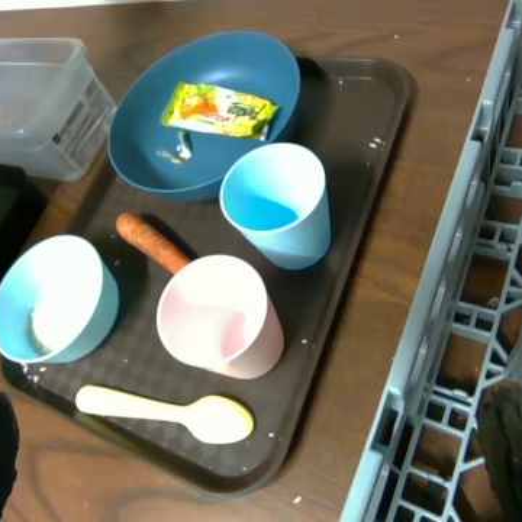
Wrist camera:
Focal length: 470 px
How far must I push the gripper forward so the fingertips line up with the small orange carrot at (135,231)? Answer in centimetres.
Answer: 33.9 centimetres ahead.
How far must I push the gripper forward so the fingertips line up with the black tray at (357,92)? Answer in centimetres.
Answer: 40.9 centimetres ahead.
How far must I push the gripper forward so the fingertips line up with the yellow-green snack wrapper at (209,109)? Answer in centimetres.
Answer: 42.1 centimetres ahead.
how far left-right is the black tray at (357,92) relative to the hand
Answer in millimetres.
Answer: Should be 111 millimetres right.
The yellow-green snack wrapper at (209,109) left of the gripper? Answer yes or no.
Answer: yes
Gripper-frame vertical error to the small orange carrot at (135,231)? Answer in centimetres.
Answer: Go 8.8 centimetres down.
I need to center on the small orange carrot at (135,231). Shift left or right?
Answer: That's left.
